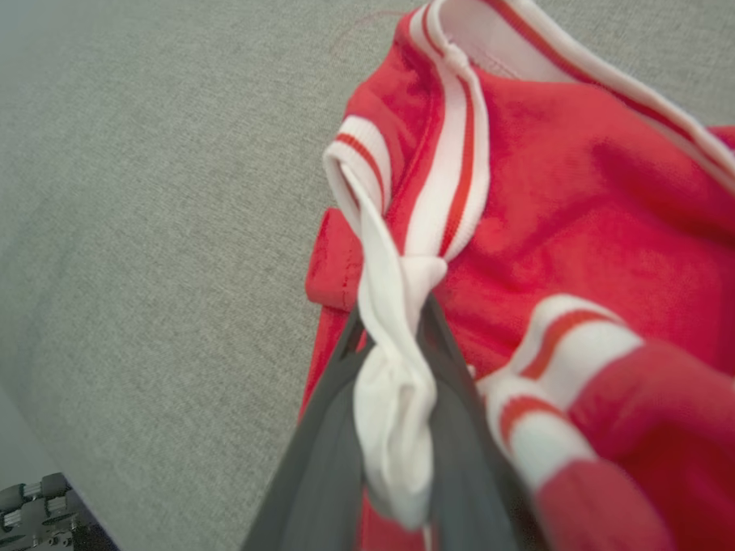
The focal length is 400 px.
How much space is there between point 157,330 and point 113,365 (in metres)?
0.031

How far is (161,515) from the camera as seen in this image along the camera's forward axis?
0.151m

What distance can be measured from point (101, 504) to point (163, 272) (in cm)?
10.1

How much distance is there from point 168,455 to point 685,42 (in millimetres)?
263

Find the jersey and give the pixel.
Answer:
(590,244)

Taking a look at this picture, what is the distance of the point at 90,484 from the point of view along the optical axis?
0.170 metres

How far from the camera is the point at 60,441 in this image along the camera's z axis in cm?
18.8

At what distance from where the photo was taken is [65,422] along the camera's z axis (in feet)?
0.630

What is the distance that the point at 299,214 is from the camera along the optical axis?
0.180 metres

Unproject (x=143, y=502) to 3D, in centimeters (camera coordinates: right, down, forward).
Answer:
(-8.7, 8.9, 15.4)

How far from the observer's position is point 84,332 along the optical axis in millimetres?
186

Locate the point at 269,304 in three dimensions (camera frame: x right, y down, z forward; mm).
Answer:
(-41, 12, 167)

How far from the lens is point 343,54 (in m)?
0.205

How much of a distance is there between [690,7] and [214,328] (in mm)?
242

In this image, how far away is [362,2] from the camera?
0.712 feet
